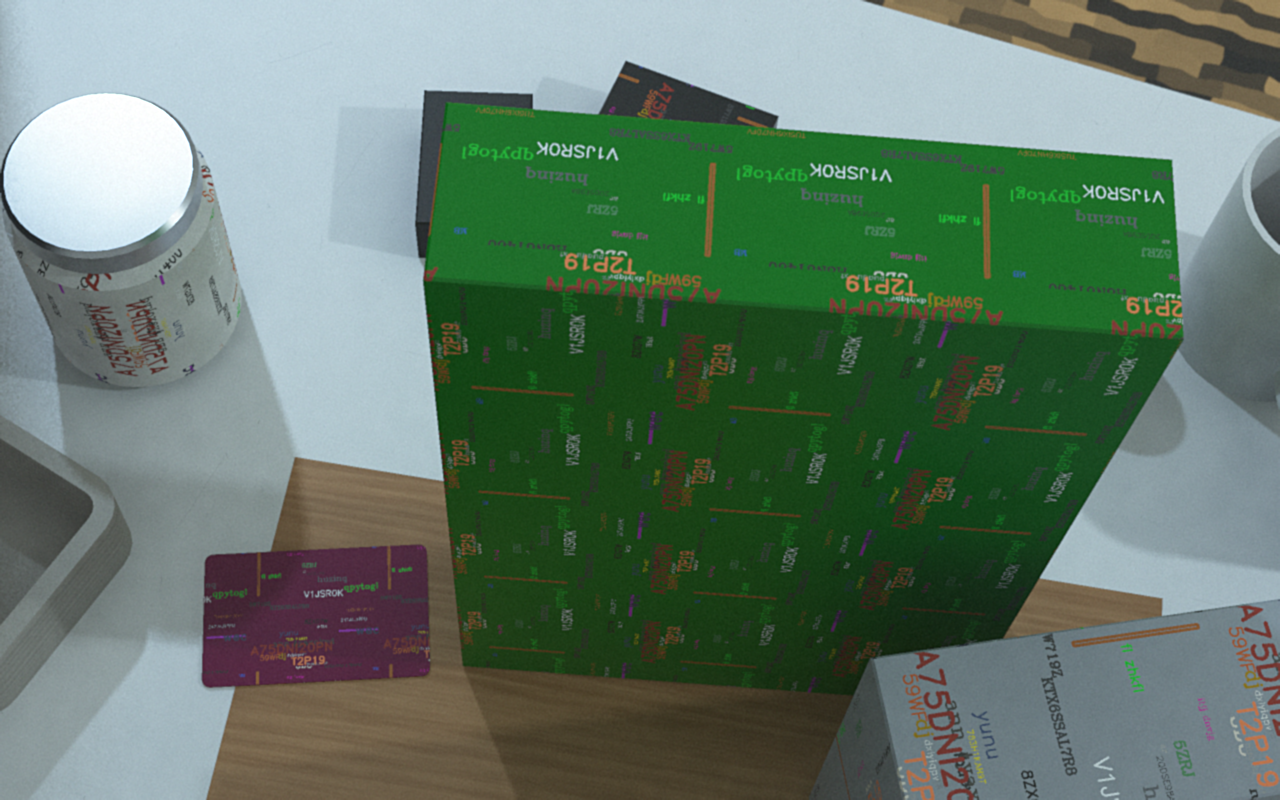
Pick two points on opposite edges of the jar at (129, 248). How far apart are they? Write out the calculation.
Actual span ≈ 12.0 cm
Edges: (63, 102), (186, 374)
Span in pixels = sqrt((186 - 63)^2 + (374 - 102)^2) = 299 px
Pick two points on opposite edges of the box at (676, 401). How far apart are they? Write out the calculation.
Actual span ≈ 19.2 cm
Edges: (433, 382), (1124, 436)
Span in pixels = sqrt((1124 - 433)^2 + (436 - 382)^2) = 693 px
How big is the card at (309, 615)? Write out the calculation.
Actual span ≈ 8.6 cm
Edges: (203, 621), (428, 610)
Span in pixels = sqrt((428 - 203)^2 + (621 - 610)^2) = 225 px
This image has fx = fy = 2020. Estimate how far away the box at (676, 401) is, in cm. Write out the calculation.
Depth = focal length * actual span / span in pixels = 2020 * 19.2 / 693 = 56.0 cm
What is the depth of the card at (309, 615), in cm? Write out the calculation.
Depth = focal length * actual span / span in pixels = 2020 * 8.6 / 225 = 77.2 cm
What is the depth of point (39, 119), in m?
0.750
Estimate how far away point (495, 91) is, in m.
0.891
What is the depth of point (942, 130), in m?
0.892
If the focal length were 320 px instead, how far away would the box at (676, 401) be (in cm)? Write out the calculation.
Depth = focal length * actual span / span in pixels = 320 * 19.2 / 693 = 8.9 cm
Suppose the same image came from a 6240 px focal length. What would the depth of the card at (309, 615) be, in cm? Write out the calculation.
Depth = focal length * actual span / span in pixels = 6240 * 8.6 / 225 = 238.5 cm
